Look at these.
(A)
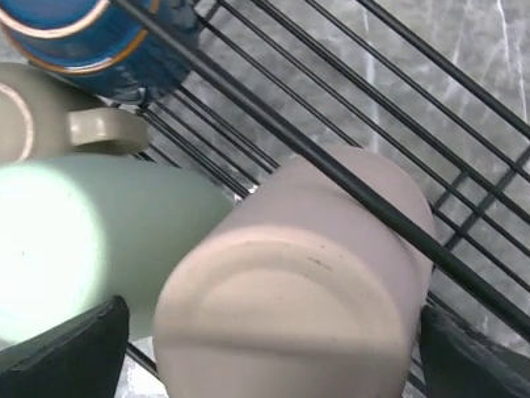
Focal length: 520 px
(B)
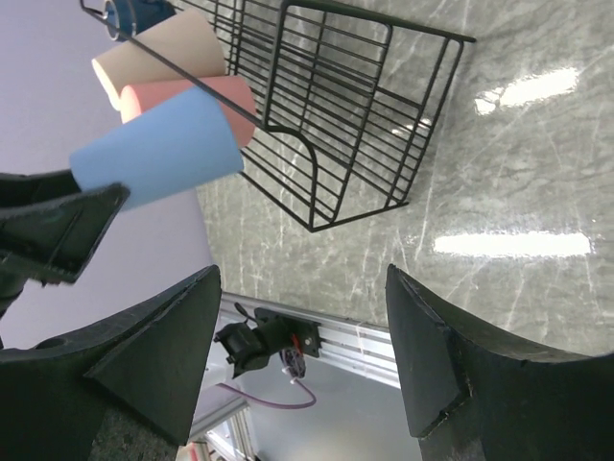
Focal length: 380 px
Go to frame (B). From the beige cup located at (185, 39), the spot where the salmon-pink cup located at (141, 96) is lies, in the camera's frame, 1.1 in left, 3.1 in down and 1.6 in back.
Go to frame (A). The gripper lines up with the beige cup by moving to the left.
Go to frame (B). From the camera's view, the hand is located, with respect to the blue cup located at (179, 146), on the right.
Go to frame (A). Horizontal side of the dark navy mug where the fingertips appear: right
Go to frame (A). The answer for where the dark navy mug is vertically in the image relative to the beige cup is up.
